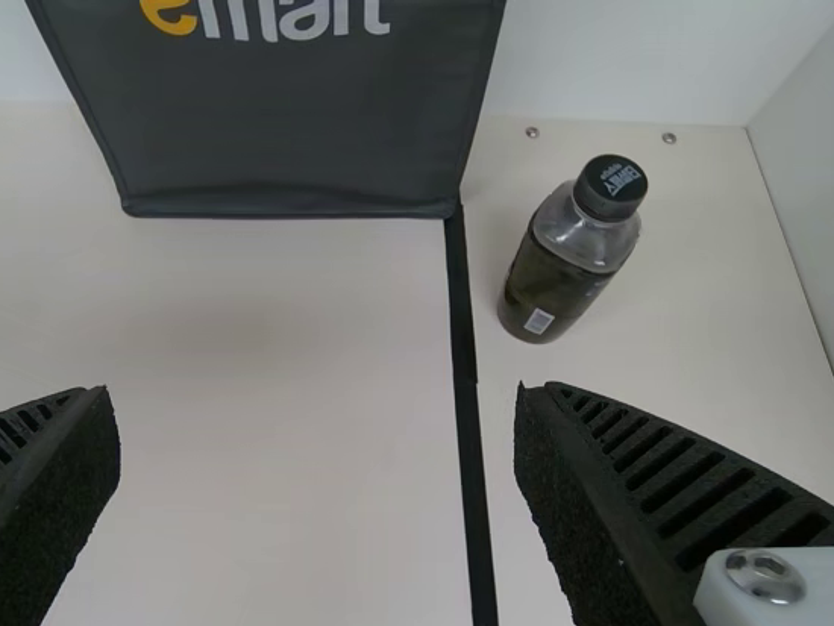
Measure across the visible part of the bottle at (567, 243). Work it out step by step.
Actual size ≈ 6.4 cm
Edges: (534, 216), (610, 278)
Size in the image = √((610 − 534)² + (278 − 216)²) = 98 px
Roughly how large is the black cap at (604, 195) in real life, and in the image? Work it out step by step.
Actual size ≈ 4.3 cm
Edges: (591, 216), (629, 159)
Size in the image = √((629 − 591)² + (216 − 159)²) = 69 px
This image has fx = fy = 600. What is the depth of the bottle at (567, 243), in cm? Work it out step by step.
Distance = focal length × actual size ÷ size in the image = 600 × 6.4 ÷ 98 = 39.2 cm
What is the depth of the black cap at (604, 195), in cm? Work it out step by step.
Distance = focal length × actual size ÷ size in the image = 600 × 4.3 ÷ 69 = 37.4 cm
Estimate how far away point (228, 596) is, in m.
0.40
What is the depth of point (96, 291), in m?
0.49
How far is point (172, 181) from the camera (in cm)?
49.3
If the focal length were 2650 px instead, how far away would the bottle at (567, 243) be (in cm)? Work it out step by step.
Distance = focal length × actual size ÷ size in the image = 2650 × 6.4 ÷ 98 = 173.1 cm
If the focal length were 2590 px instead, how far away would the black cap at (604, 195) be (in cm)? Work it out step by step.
Distance = focal length × actual size ÷ size in the image = 2590 × 4.3 ÷ 69 = 161.4 cm
